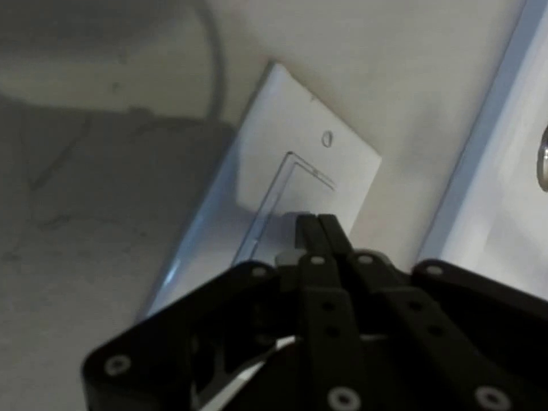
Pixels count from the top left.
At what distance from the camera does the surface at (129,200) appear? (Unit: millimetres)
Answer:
143mm
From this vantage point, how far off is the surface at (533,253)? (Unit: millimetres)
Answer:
366mm
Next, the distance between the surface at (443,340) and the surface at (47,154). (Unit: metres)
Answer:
0.120m
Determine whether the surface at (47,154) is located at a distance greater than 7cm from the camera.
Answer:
yes
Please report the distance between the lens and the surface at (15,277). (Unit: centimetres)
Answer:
12.5cm
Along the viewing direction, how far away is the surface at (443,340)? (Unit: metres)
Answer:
0.089m
